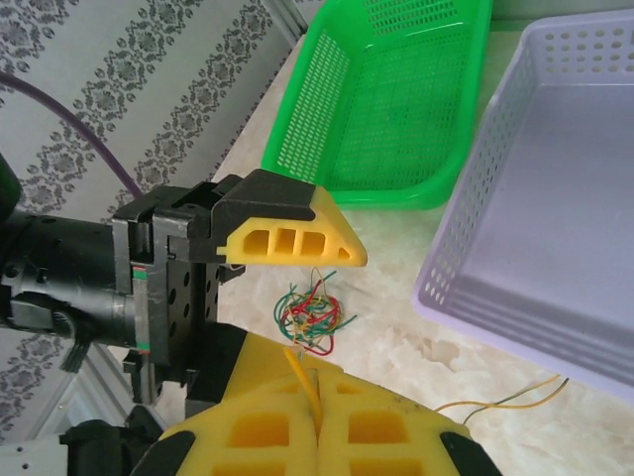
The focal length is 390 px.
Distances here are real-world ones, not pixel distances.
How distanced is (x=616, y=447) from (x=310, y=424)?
1.192 feet

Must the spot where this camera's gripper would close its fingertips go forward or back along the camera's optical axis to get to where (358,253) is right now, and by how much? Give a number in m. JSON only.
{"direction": "forward", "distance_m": 0.068}

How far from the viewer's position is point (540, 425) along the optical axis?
0.34 m

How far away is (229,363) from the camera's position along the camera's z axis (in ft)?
0.67

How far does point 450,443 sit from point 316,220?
0.328ft

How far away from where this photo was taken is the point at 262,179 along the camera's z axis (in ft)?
0.55

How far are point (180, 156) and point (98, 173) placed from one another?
150 mm

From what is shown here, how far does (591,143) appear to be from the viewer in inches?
15.99

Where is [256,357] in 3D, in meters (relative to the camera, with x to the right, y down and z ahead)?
(-0.033, 0.062, 0.211)

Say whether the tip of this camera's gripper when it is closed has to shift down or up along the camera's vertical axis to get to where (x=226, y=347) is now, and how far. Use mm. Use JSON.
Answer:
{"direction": "down", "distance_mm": 23}

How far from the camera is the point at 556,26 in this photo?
39.9 centimetres

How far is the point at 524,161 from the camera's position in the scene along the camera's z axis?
1.431ft

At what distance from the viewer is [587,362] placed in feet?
1.10

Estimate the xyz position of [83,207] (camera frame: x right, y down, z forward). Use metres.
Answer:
(-0.392, -0.058, 0.649)

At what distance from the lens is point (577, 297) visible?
1.176ft

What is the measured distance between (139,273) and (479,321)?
34.6 centimetres

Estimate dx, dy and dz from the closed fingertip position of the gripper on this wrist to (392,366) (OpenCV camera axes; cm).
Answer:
(8.1, 9.9, 32.9)

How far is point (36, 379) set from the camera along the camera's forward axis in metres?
0.68

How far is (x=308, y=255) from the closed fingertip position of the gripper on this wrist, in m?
0.07

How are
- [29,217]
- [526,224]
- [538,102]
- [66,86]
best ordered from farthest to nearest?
1. [66,86]
2. [538,102]
3. [526,224]
4. [29,217]

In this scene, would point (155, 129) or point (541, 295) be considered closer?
point (541, 295)

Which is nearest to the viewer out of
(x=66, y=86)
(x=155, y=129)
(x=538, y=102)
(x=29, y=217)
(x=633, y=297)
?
(x=29, y=217)

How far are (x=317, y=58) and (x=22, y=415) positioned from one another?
2.580ft

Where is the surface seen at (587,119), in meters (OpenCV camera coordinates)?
(0.294, -0.133, 0.418)

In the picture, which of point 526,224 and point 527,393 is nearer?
point 527,393

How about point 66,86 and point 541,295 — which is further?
point 66,86

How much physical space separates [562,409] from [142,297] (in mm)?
356
